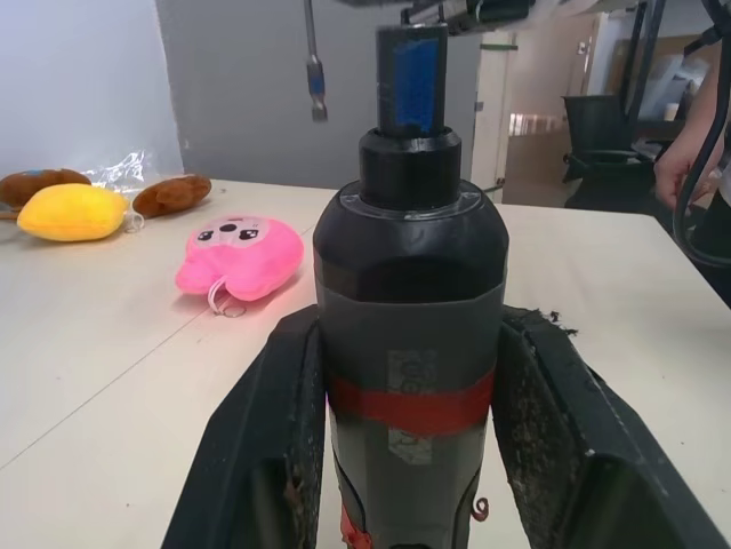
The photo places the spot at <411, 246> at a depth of 6.7 centimetres.
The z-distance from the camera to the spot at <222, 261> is 32.8 centimetres.
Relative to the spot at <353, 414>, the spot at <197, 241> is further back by 26.2 centimetres.
